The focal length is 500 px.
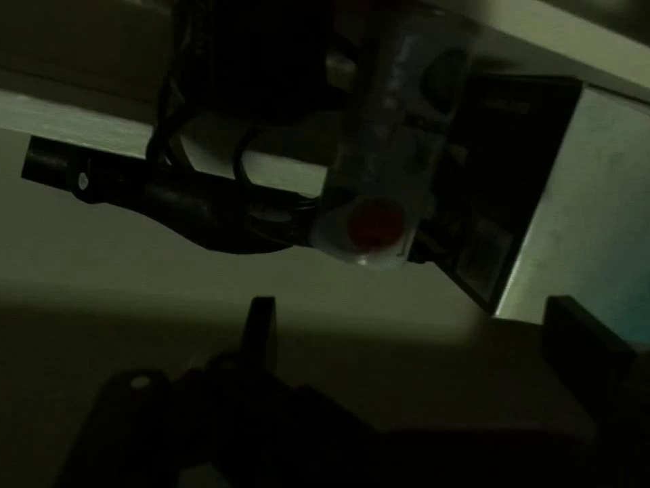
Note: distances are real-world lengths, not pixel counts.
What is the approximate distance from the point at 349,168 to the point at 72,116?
16.2 centimetres

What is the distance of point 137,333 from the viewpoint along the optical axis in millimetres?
600

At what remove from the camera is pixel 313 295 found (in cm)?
65.5

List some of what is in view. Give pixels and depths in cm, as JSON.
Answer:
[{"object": "pale box", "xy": [613, 202], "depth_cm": 22.5}]

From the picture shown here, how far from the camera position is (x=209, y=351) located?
640 millimetres

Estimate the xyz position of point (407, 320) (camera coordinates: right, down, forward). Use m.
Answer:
(0.119, 0.110, 0.714)

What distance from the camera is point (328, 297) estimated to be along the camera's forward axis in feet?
2.173

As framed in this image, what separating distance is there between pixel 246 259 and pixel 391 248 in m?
0.441

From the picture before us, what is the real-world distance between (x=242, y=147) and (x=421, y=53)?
13.9 cm

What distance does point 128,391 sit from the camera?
103 mm

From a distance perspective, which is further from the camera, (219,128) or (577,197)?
(219,128)

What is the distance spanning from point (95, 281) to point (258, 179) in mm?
356

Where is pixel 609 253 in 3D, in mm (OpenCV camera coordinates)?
(132, 4, 234)

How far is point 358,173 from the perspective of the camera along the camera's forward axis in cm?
17.6

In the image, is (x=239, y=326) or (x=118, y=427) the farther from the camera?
(x=239, y=326)

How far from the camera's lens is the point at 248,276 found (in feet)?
2.026

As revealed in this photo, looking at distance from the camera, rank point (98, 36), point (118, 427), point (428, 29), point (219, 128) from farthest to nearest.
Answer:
point (98, 36), point (219, 128), point (428, 29), point (118, 427)

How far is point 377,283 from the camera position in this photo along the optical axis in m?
0.677
